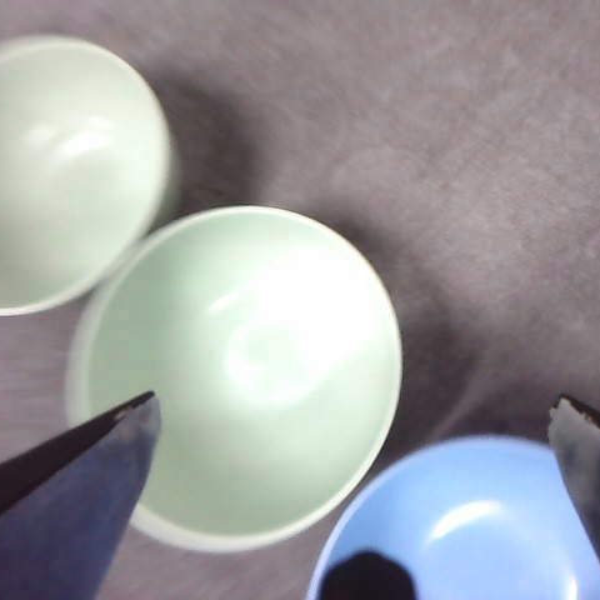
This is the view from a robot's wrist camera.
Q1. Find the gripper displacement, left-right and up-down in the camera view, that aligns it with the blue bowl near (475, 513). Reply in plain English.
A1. The move is 5.2 cm right and 10.7 cm down.

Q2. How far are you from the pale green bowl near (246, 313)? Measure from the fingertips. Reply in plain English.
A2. The gap is 16.4 cm.

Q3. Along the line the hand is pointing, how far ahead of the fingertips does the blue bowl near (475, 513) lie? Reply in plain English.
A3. About 8.4 cm, forward only.

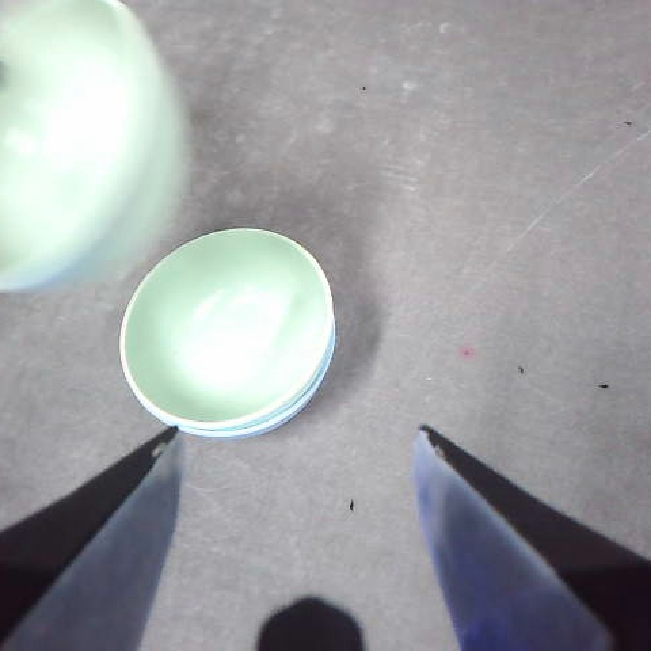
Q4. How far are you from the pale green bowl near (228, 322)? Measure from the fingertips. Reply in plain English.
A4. The gap is 31.0 cm.

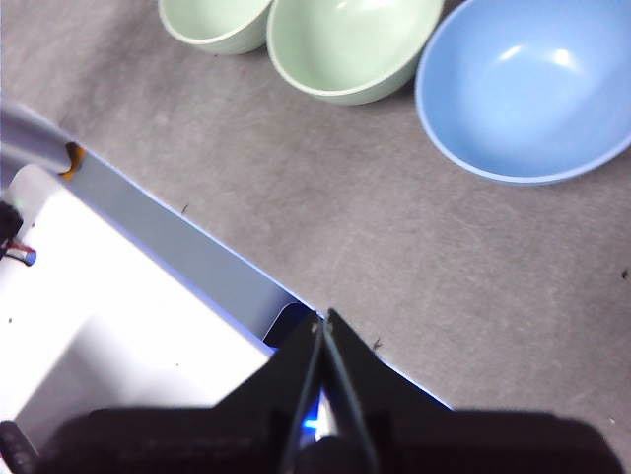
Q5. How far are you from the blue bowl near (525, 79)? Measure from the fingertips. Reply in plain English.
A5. The gap is 27.4 cm.

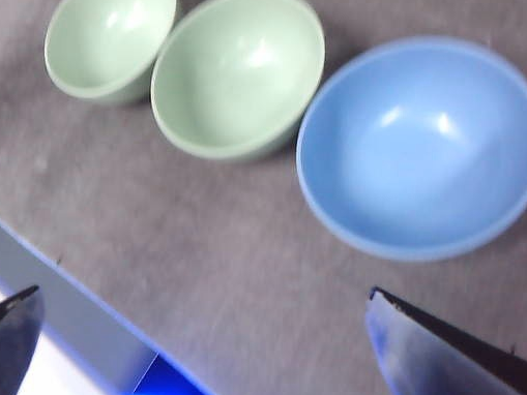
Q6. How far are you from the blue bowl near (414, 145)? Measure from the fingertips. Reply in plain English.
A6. The gap is 25.5 cm.

